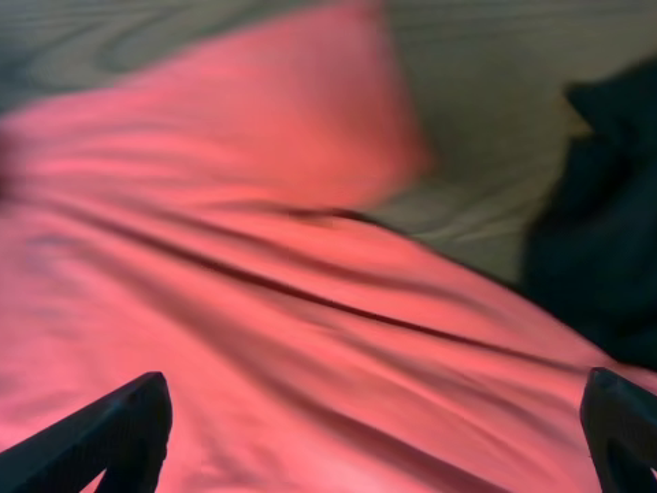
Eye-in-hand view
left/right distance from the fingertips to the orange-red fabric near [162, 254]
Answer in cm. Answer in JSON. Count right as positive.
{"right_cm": -18.7}
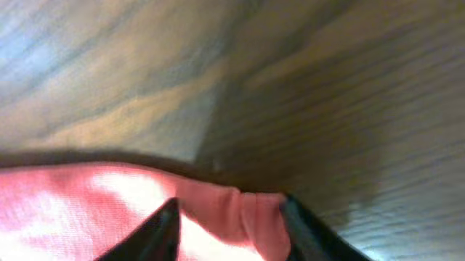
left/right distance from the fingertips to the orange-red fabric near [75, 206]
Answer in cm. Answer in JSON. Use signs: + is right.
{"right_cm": -8.1}
